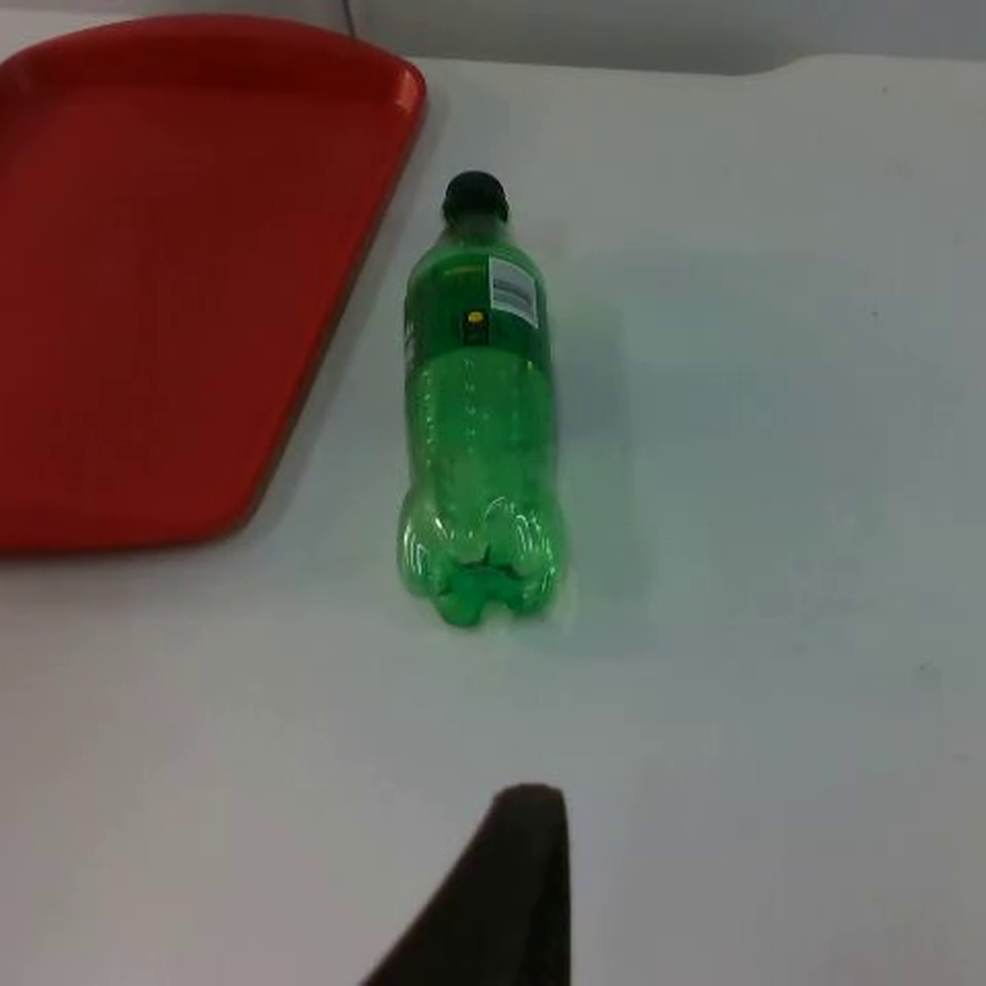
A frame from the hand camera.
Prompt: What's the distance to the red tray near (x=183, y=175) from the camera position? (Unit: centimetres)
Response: 67.2 cm

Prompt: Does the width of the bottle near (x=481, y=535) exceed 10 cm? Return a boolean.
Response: false

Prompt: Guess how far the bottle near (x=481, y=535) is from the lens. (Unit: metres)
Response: 0.464 m

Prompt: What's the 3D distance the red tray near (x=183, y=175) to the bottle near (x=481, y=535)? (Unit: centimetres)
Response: 33.5 cm

